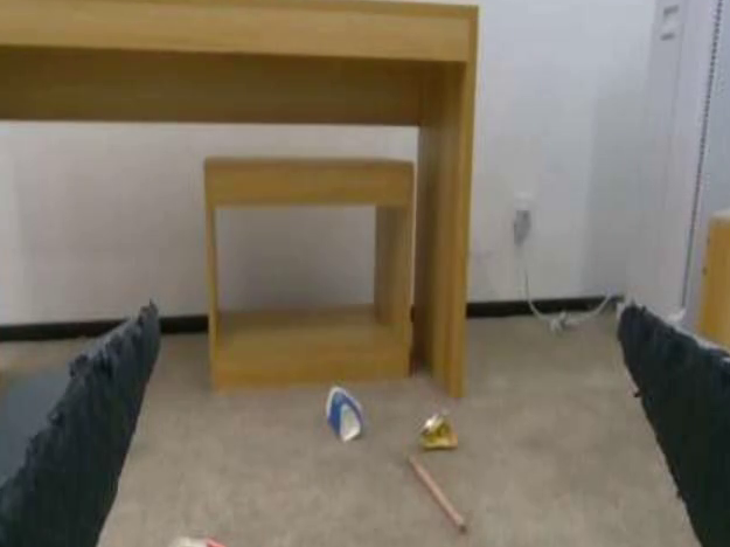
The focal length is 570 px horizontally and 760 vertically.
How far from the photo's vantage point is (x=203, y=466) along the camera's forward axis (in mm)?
1182

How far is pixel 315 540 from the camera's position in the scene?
98.4 centimetres

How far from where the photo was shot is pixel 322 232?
2039 mm

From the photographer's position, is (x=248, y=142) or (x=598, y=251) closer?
(x=248, y=142)

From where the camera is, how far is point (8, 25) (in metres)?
1.207

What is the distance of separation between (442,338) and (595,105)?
1.110 metres

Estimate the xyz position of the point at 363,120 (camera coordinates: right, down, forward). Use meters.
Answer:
(-0.007, -0.351, 1.768)

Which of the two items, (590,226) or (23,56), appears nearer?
(23,56)

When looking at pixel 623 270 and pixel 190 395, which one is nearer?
pixel 190 395

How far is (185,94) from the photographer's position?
5.307ft

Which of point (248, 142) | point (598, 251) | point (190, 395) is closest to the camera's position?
point (190, 395)

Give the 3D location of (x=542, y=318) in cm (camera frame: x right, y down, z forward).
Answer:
(69.4, 13.6, 221.9)

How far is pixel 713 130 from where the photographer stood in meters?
1.698

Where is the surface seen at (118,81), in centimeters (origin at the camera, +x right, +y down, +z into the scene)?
(-69.1, -40.1, 157.2)

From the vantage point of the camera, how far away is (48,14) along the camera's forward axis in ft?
4.018

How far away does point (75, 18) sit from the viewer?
1238 millimetres

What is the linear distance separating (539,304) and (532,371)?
597 mm

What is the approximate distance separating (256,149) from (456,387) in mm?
943

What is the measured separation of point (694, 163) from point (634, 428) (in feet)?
2.234

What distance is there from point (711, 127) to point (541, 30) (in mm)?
686

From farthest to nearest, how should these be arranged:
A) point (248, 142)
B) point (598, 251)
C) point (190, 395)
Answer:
1. point (598, 251)
2. point (248, 142)
3. point (190, 395)

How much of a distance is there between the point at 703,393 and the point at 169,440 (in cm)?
133.2

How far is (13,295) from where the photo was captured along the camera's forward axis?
1828 mm
